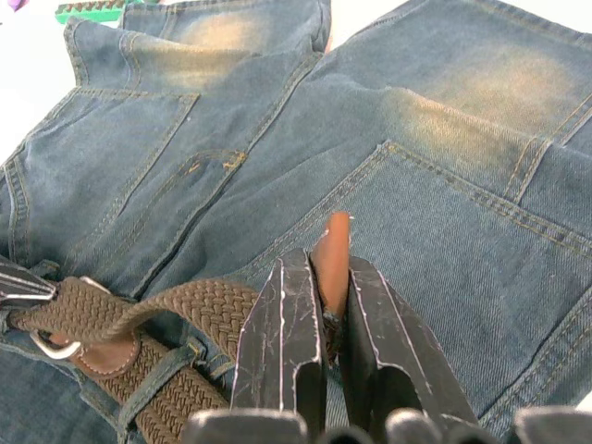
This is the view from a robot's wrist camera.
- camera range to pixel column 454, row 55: 29.9 cm
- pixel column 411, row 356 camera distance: 6.2 cm
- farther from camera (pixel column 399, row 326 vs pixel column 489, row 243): pixel column 489, row 243
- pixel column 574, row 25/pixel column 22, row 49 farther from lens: pixel column 22, row 49
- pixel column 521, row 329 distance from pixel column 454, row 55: 22.8 cm
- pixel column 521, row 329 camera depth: 17.7 cm
